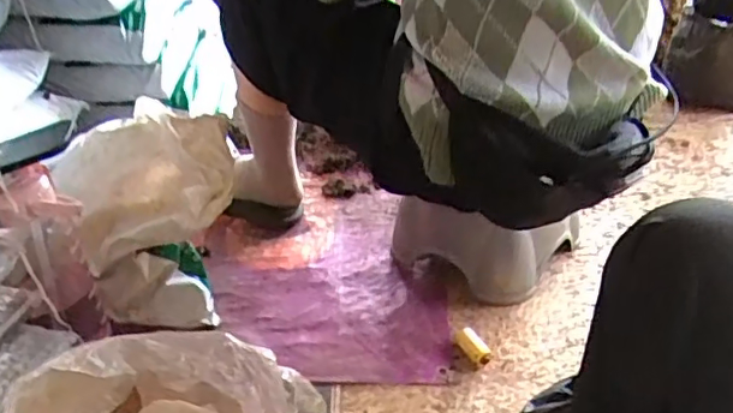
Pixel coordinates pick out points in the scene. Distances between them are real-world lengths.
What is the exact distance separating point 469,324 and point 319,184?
0.400m

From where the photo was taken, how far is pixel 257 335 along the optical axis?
0.920 metres

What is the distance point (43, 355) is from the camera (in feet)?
2.542

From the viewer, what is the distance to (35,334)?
784mm

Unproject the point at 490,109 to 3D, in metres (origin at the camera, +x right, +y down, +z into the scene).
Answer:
(0.130, -0.101, 0.707)

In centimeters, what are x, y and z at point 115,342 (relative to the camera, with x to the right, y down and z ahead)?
(-21.5, 11.7, 57.9)

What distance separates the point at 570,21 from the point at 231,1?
52.3 centimetres

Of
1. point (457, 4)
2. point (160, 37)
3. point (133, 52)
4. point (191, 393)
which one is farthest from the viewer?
point (160, 37)

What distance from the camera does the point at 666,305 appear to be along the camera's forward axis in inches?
17.30

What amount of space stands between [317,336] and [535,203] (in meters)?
0.340

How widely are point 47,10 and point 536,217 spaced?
2.622 ft

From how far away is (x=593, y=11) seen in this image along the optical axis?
0.701 m

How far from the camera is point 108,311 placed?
91.6 cm

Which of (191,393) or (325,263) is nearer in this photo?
(191,393)

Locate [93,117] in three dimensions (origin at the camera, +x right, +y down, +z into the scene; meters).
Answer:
(-0.465, -0.152, 1.149)

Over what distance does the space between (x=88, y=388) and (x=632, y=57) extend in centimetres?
63.5

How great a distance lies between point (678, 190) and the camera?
1.124 meters

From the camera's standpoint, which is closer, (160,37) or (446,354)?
(446,354)

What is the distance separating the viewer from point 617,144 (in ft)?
2.417

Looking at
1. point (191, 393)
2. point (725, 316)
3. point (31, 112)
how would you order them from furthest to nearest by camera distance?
point (31, 112) → point (191, 393) → point (725, 316)

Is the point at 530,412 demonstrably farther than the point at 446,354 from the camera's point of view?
No

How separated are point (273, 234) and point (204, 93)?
0.402 m

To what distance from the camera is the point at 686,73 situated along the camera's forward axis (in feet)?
4.009
